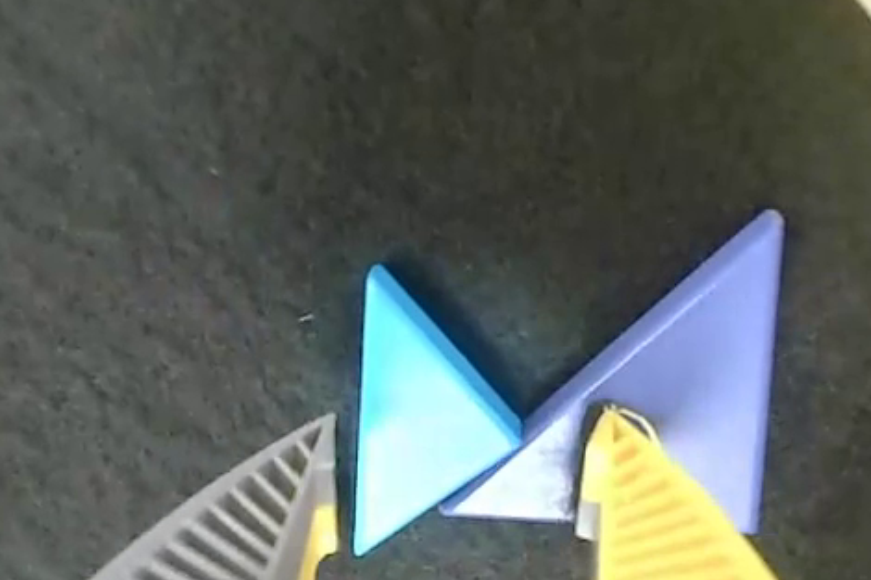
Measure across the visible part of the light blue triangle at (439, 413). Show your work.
True span: about 2.3 cm
Edge pixels: (357, 409), (517, 417)
Span in the image = sqrt((517 - 357)^2 + (417 - 409)^2) = 160 px
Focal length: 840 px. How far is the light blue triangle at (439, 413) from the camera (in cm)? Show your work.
Distance = focal length * true span / span in the image = 840 * 2.3 / 160 = 12.1 cm
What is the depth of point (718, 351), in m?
0.113
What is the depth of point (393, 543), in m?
0.134
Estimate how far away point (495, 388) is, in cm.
12.4
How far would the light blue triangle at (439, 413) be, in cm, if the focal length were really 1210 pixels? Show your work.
Distance = focal length * true span / span in the image = 1210 * 2.3 / 160 = 17.4 cm
